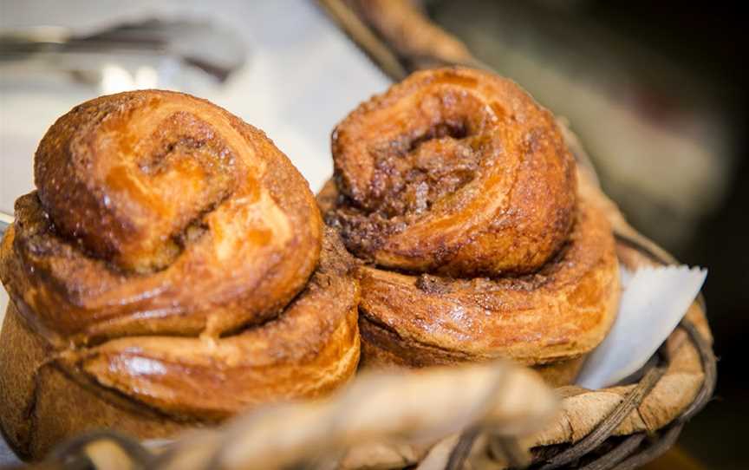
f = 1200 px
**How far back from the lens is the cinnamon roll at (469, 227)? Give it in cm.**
30.3

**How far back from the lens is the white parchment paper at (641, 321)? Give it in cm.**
33.9

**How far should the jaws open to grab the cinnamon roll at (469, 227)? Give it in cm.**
8.8

